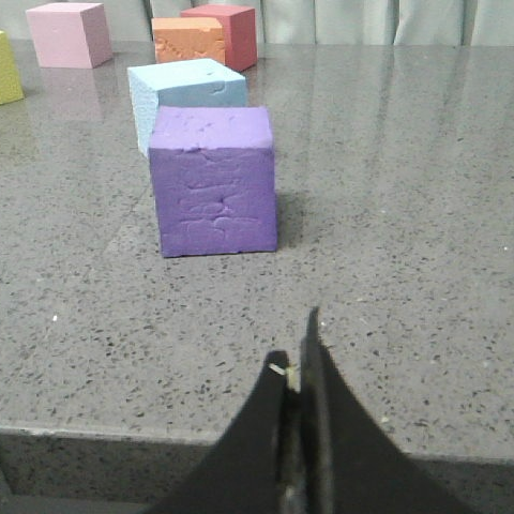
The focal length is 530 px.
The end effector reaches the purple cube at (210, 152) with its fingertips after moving 0.040m left, 0.025m up and 0.145m forward.
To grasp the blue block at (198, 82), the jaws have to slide left.
